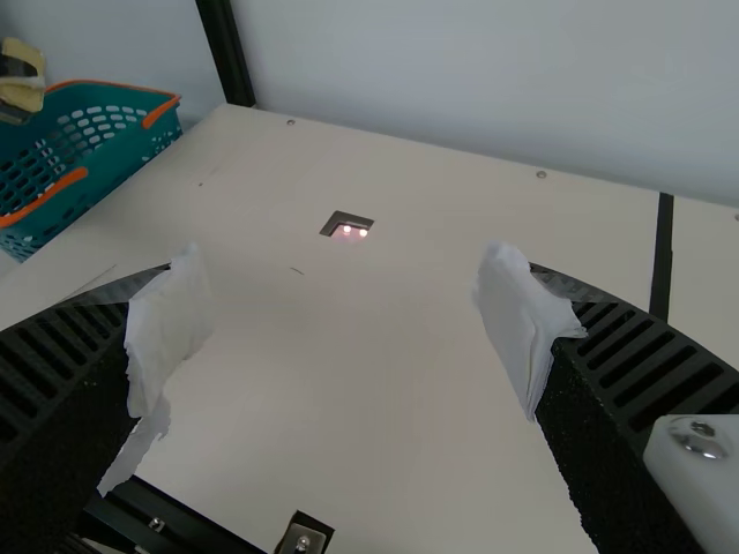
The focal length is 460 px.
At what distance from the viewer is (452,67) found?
68.4cm

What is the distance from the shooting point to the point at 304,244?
616 millimetres

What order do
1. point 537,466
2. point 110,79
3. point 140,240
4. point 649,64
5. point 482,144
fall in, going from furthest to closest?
point 110,79 > point 482,144 > point 140,240 > point 649,64 > point 537,466

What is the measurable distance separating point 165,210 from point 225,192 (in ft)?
0.305

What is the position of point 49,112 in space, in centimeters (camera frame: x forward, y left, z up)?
(84.0, 60.3, 30.8)

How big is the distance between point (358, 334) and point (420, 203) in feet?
0.756

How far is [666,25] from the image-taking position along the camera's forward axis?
0.534 m

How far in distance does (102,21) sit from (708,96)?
108.7 cm

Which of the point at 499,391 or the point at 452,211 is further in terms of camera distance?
the point at 452,211

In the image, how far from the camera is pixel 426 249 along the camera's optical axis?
59.3 centimetres

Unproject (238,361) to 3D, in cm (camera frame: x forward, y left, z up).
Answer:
(50.8, 14.8, -9.5)

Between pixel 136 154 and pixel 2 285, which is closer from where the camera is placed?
pixel 2 285

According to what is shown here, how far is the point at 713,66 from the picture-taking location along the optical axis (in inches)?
21.34

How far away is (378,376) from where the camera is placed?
0.483 meters

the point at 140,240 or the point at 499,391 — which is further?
the point at 140,240

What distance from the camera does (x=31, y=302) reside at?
585 mm

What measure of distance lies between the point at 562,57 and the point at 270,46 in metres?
0.492

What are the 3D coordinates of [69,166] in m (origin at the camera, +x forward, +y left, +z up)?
(0.886, 0.594, 0.218)

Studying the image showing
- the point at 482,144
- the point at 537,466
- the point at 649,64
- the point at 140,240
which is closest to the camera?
the point at 537,466

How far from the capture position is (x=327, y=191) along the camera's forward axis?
0.684m

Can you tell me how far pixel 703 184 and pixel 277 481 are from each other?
0.681m

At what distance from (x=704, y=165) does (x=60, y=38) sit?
129.6 centimetres

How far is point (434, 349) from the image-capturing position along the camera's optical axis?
0.498 metres
